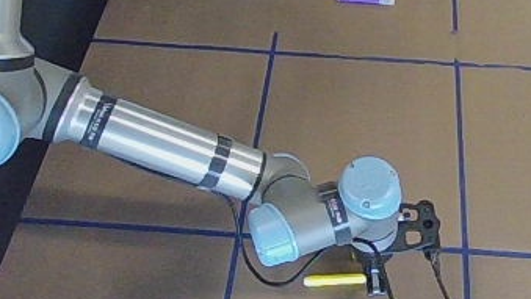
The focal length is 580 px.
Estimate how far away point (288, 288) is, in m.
0.975
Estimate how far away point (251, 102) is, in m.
1.184
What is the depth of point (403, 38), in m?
1.280
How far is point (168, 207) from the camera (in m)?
1.054
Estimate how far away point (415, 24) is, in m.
1.302
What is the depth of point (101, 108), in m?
0.746
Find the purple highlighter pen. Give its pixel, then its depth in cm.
(381, 0), 133.8 cm
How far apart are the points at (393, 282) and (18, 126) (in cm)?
64.2
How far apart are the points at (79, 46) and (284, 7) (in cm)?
51.3
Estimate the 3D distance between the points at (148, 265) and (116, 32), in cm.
53.9
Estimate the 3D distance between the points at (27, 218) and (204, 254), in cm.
33.3
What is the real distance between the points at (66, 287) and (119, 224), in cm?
12.7
